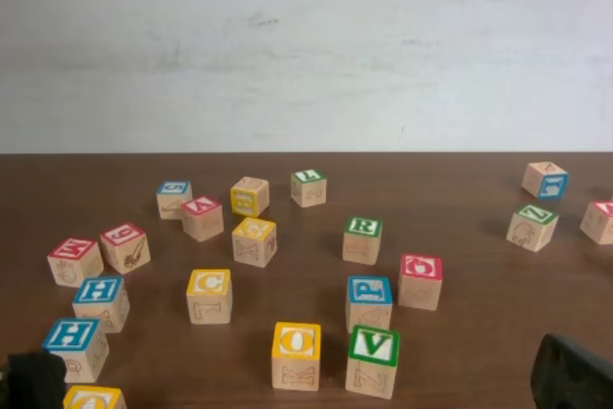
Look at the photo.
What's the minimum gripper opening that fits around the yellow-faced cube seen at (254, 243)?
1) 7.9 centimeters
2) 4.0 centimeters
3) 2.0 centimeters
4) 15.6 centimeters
2
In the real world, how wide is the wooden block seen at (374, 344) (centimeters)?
2.9 centimeters
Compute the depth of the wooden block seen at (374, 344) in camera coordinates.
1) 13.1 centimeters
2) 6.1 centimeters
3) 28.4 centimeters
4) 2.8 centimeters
3
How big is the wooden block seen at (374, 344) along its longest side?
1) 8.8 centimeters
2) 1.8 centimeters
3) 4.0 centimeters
3
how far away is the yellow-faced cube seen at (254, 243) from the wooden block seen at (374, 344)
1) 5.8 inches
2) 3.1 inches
1
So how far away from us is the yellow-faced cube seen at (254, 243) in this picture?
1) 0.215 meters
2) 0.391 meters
2
